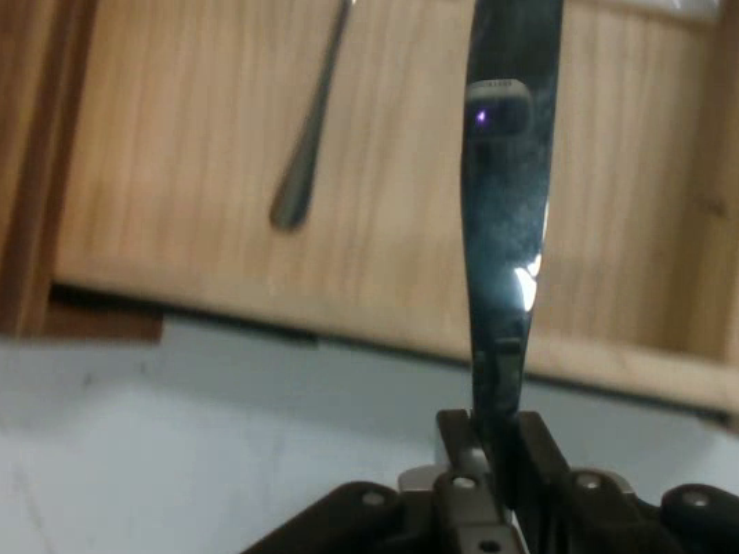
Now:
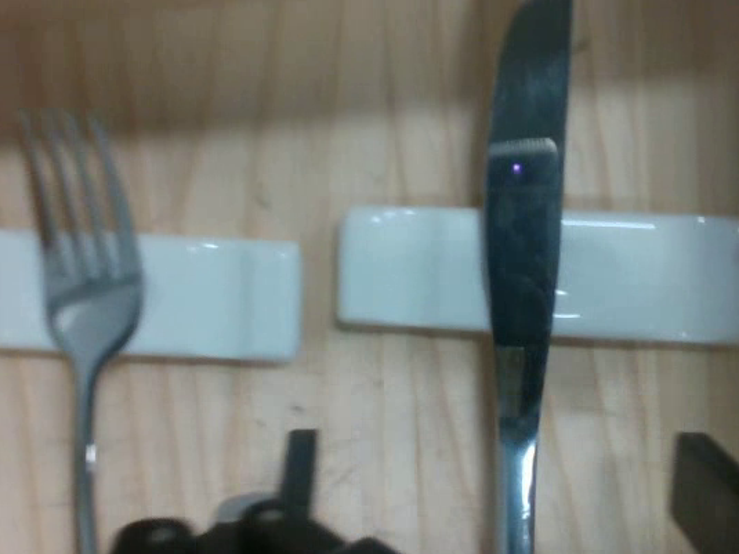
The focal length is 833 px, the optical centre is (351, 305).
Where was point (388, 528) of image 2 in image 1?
hidden
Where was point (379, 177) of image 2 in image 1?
out of view
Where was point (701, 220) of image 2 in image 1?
out of view
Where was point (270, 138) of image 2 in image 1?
out of view
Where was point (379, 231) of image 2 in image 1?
out of view
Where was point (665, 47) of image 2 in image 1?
out of view
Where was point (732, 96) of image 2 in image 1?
out of view
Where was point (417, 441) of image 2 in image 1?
hidden
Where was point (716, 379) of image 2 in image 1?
[686, 46]
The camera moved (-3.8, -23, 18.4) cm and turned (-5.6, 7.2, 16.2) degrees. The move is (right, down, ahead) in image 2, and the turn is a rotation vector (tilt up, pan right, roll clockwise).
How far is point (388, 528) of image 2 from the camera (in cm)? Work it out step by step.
Match in image 1: hidden, so can't triangulate
Estimated depth ≈ 25.6 cm
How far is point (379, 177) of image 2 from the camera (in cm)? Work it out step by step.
Match in image 1: out of view, so can't triangulate
Estimated depth ≈ 24.6 cm
